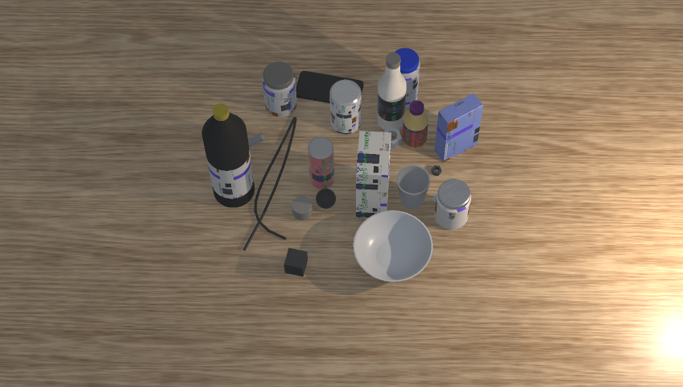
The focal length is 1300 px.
The bottle seen at 391,94 appears at a camera distance of 2.70 meters.
The depth of the can seen at 321,162 is 2.65 meters.
In camera coordinates, the box seen at 372,172 has a depth of 2.56 meters.
